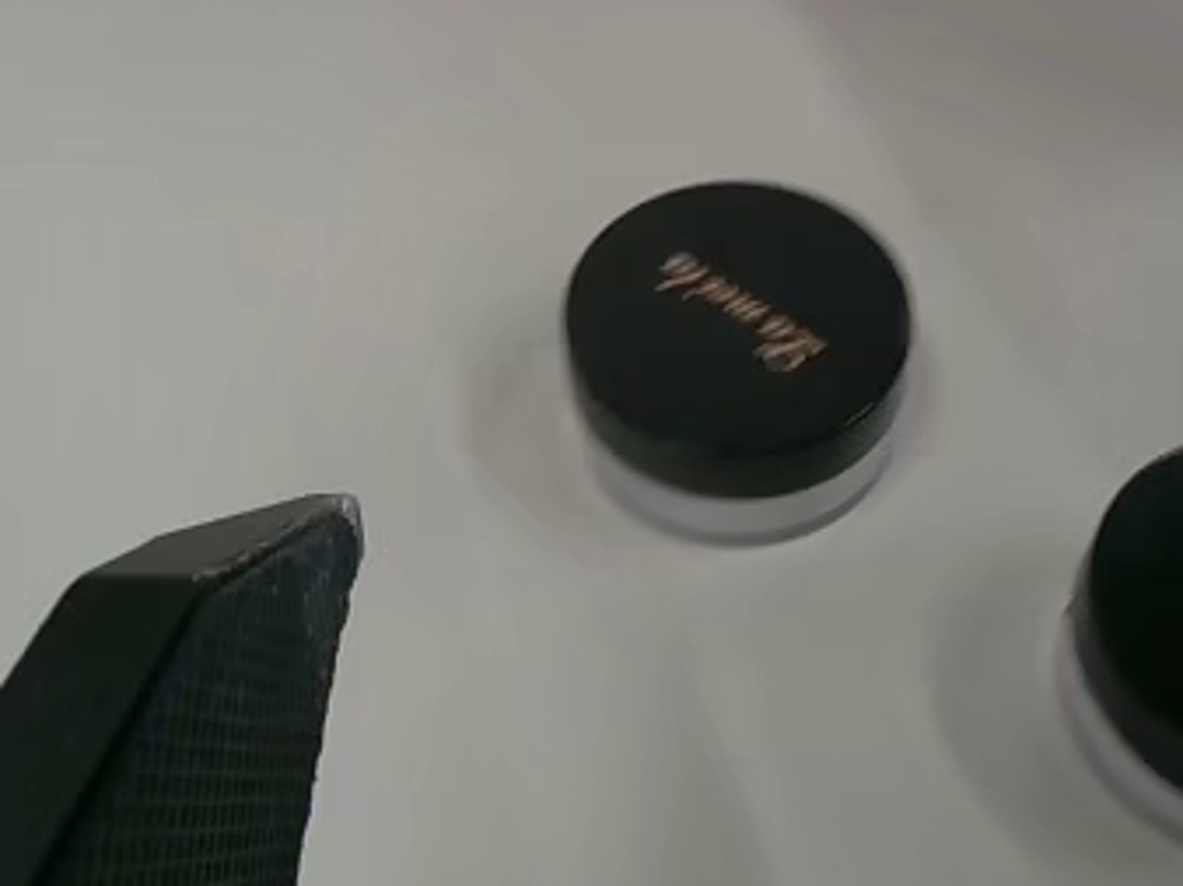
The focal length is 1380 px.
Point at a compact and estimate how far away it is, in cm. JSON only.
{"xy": [740, 327], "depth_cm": 20.2}
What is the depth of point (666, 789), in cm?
18.8
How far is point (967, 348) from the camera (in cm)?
23.2
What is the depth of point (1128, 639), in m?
0.168
